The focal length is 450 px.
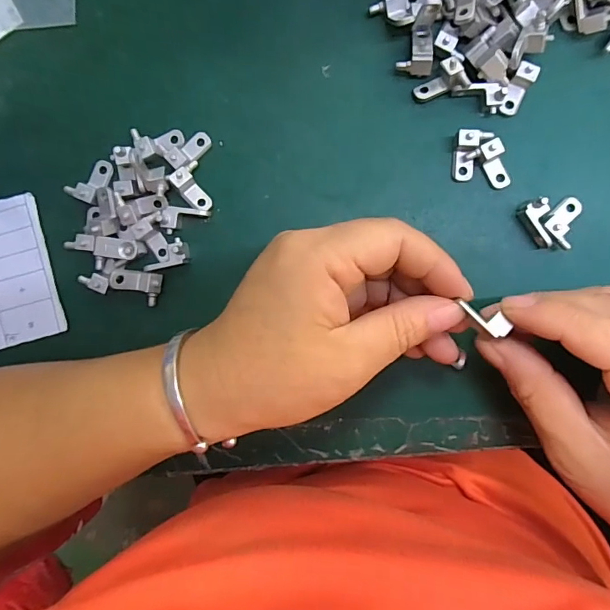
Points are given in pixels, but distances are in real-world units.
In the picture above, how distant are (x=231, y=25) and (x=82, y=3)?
0.079m

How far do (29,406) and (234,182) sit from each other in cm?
13.6

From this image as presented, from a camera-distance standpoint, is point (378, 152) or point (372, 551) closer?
point (372, 551)

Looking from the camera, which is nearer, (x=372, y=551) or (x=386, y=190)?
(x=372, y=551)

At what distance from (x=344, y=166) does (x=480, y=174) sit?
0.222ft

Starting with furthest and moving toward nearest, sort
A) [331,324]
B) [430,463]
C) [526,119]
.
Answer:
[430,463] → [526,119] → [331,324]

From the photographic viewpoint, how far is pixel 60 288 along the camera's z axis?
0.239 meters

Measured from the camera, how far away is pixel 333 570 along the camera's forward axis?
16.5 centimetres

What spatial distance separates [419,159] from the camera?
22.2cm

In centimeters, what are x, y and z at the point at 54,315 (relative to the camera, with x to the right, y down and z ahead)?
(-13.3, 0.4, 24.1)

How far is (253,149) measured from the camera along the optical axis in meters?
0.227

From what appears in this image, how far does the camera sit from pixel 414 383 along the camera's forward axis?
0.758 feet

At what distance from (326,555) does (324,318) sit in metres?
0.084

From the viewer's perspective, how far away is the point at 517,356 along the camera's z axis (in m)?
0.184

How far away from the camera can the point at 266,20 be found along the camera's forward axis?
22.2 centimetres

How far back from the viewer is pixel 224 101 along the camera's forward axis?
22.7 cm

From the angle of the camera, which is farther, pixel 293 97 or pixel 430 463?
pixel 430 463

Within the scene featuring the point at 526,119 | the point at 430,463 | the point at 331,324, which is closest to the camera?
the point at 331,324

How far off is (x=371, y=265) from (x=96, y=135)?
16.6cm

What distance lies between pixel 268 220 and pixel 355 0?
4.76 inches

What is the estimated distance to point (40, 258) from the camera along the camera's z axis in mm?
238

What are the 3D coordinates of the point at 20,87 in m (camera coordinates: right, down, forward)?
(-0.152, -0.118, 0.231)

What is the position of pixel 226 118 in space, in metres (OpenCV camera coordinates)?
(-0.041, -0.099, 0.227)
